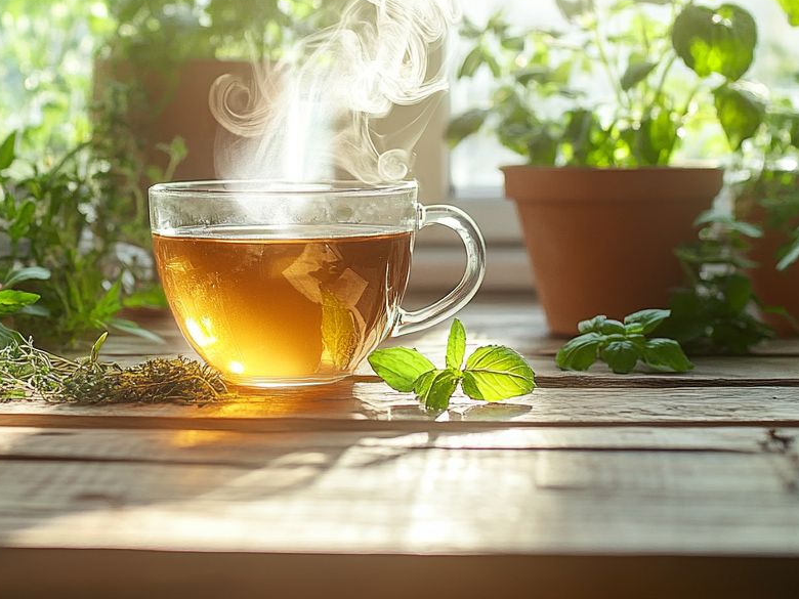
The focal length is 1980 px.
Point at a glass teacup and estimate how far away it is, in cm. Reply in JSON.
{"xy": [297, 272], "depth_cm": 74.3}
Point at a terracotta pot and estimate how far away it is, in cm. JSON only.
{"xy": [605, 234], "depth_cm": 90.7}
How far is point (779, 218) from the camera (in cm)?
93.6
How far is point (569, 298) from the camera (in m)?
0.916
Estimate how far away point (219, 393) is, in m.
0.766
